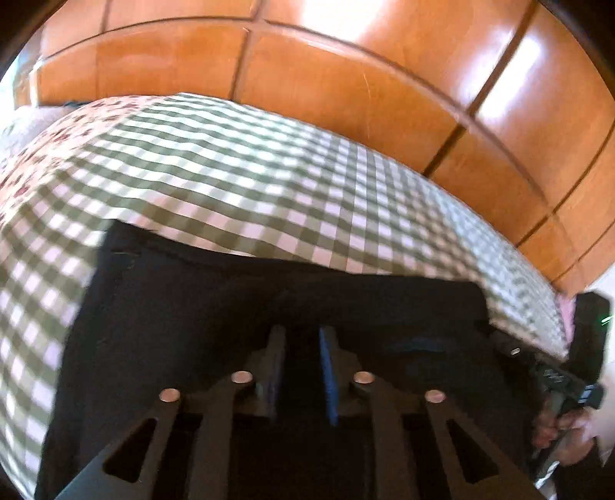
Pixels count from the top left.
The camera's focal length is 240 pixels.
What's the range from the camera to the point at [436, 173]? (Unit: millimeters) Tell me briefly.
Somewhere near 399 millimeters.
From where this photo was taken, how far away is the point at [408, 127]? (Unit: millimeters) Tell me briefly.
343 millimeters, roughly.
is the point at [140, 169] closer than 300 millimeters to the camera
yes
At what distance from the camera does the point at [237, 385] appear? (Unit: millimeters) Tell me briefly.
Maybe 70 millimeters.
